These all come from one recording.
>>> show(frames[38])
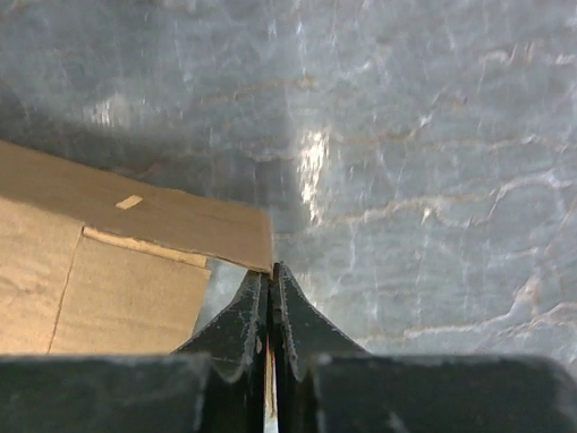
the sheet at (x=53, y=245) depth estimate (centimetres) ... 12.2
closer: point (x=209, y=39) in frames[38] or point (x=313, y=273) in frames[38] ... point (x=209, y=39) in frames[38]
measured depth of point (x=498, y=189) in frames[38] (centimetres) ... 22.3
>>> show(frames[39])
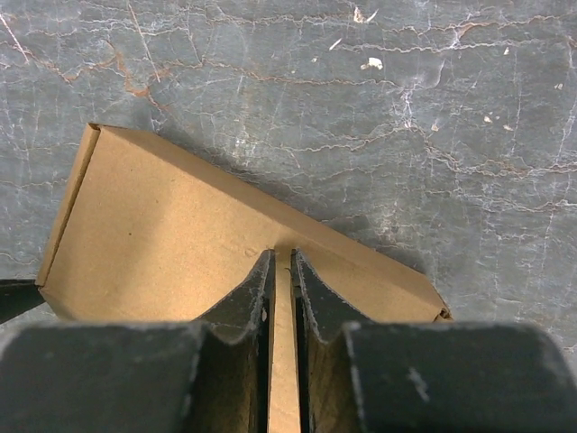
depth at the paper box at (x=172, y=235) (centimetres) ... 16.1
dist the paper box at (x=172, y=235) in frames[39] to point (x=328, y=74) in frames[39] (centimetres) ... 11.6
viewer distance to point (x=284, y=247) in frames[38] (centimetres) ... 22.3
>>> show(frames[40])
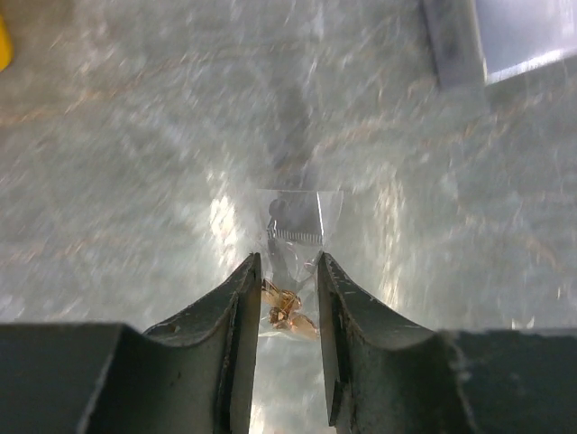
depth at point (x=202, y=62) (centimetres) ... 14.6
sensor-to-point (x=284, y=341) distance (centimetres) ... 18.2
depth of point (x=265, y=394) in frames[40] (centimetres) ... 19.1
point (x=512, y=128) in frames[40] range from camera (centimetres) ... 15.1
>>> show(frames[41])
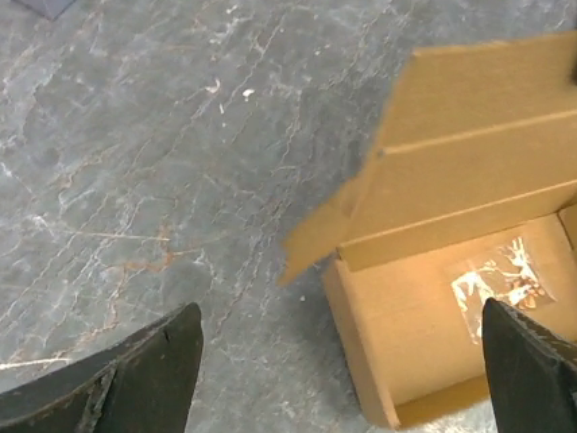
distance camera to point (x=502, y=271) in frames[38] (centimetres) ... 23.5
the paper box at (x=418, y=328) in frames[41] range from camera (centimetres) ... 31.6
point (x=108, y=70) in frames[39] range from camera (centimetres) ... 20.9
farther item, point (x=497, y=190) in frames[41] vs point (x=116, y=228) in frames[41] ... point (x=116, y=228) in frames[41]
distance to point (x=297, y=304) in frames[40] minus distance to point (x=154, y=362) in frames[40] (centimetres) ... 10.3
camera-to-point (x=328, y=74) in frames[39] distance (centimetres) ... 18.8
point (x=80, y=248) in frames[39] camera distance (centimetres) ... 17.2
